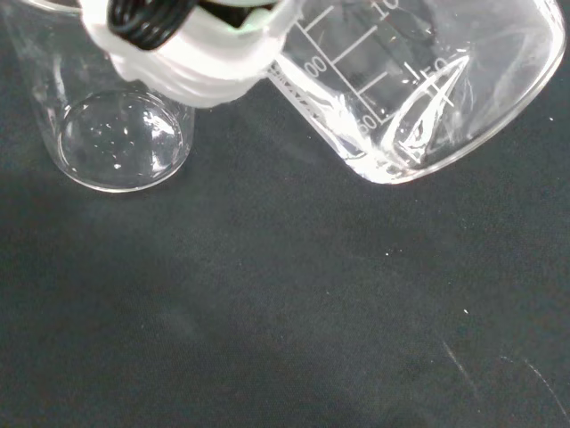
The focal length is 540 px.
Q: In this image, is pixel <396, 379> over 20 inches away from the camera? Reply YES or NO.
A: NO
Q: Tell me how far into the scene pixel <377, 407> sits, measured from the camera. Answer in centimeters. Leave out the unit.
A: 20.9
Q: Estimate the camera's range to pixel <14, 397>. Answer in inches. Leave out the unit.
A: 7.4
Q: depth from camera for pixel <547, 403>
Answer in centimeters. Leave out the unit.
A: 22.4
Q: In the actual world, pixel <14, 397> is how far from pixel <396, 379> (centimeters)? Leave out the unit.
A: 13.9
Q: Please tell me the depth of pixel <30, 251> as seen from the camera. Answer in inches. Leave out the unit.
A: 8.4
